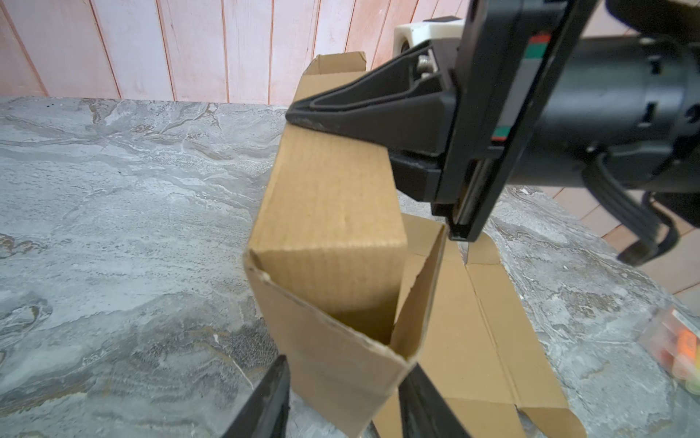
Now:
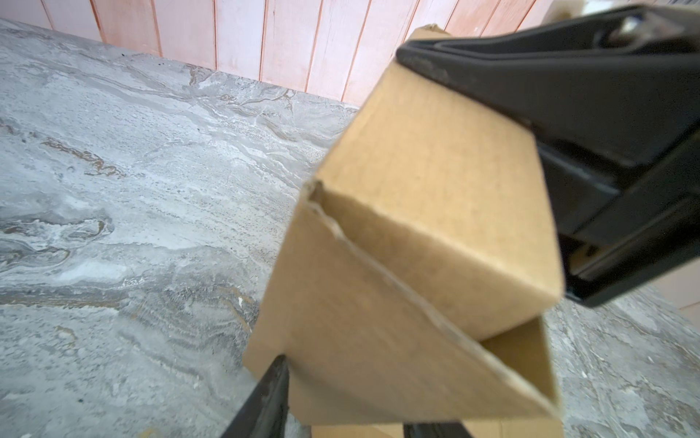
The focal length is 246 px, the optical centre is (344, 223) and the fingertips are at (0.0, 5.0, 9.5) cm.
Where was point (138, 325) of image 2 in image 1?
[114, 399]
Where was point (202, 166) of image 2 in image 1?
[136, 212]
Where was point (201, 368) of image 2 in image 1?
[194, 415]
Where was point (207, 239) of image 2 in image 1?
[164, 287]
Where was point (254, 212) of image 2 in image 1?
[206, 245]
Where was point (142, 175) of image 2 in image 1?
[68, 241]
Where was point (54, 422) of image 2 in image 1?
out of view
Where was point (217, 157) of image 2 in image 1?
[150, 198]
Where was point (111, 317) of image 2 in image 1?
[79, 402]
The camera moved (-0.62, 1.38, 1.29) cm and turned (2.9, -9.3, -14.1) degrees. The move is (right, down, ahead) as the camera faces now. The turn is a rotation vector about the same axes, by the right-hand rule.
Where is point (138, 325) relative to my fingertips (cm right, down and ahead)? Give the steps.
Same point in image 1: (114, 399)
Lens distortion: small, but non-square pixels can throw off triangulation
Depth ≈ 15.7 cm
Right of the camera ≈ -13.2 cm
Down from the camera ≈ 6.1 cm
From the fingertips = (right, down, depth) - fingertips = (-13.2, 6.1, 15.7) - (0.0, 5.0, 9.5) = (-13.2, 1.1, 6.2) cm
Between the fingers? no
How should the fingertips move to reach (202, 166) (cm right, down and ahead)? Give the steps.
Same point in image 1: (136, 212)
Lens distortion: small, but non-square pixels can throw off triangulation
Depth ≈ 25.2 cm
Right of the camera ≈ -14.5 cm
Down from the camera ≈ -5.5 cm
From the fingertips = (right, down, depth) - fingertips = (-14.5, -5.5, 25.2) - (0.0, 5.0, 9.5) = (-14.5, -10.5, 15.7) cm
Between the fingers? no
